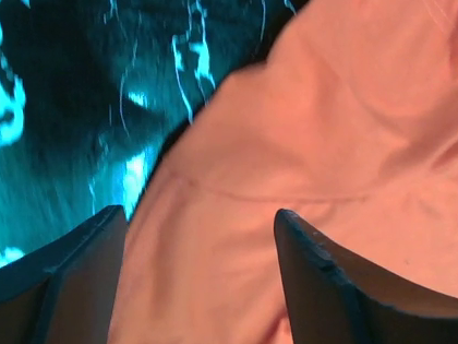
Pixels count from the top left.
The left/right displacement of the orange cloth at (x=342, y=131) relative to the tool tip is 8 cm right.
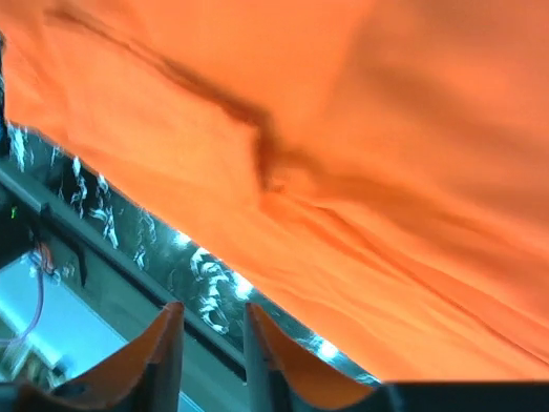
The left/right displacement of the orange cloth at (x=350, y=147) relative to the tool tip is 6 cm right.
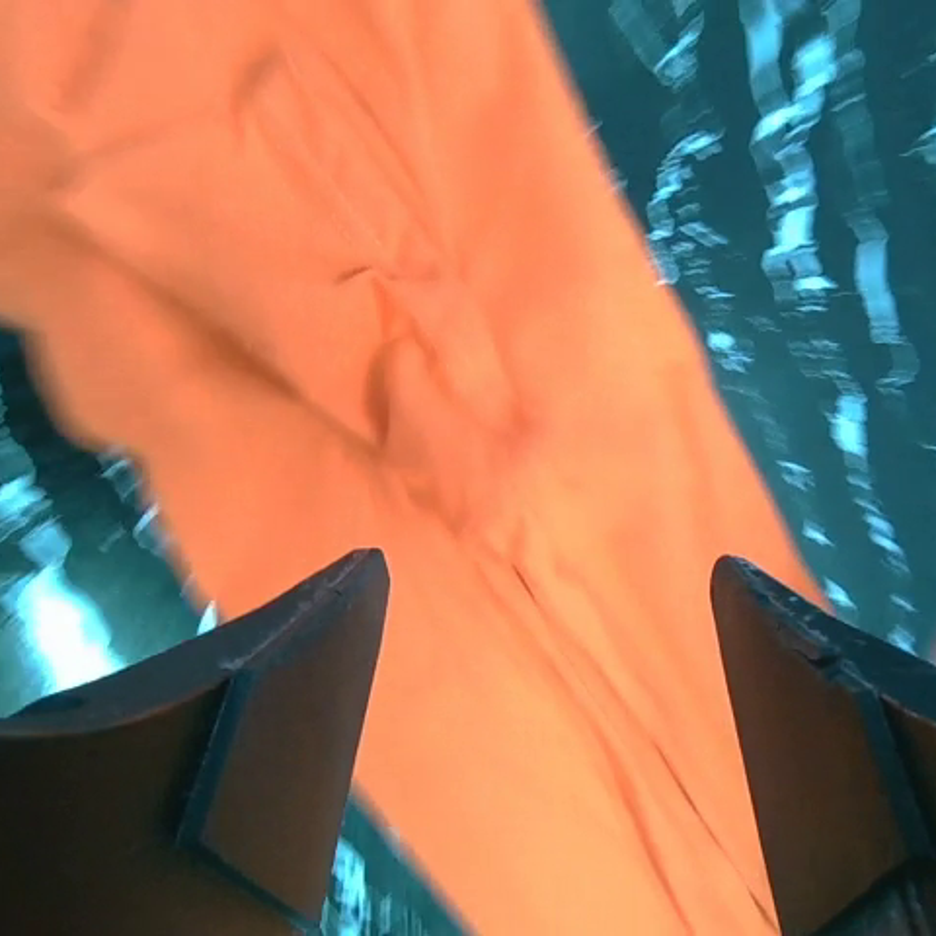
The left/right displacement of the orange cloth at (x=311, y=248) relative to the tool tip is 8 cm left.
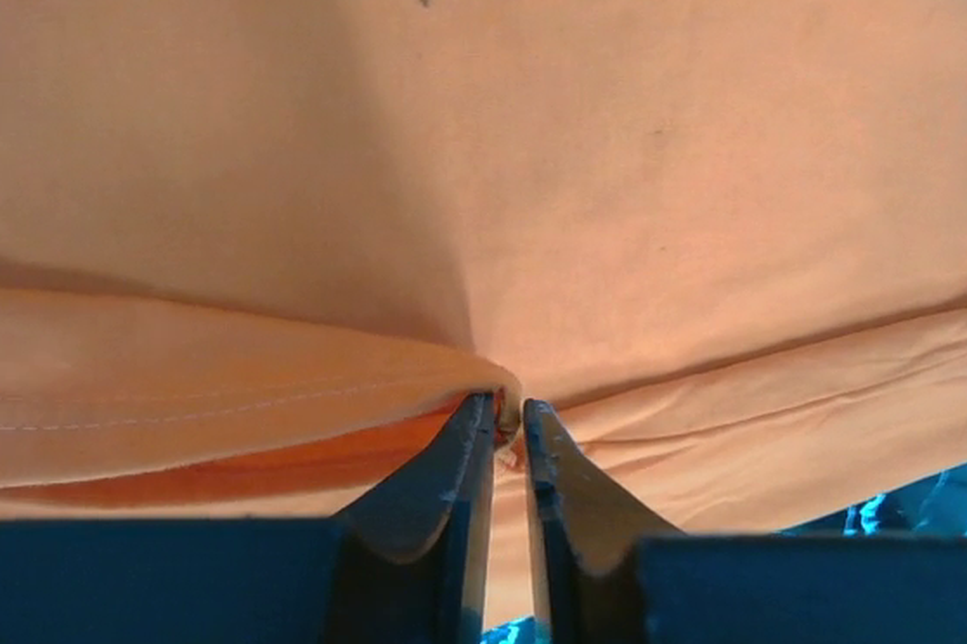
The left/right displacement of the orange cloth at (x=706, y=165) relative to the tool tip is 5 cm right.
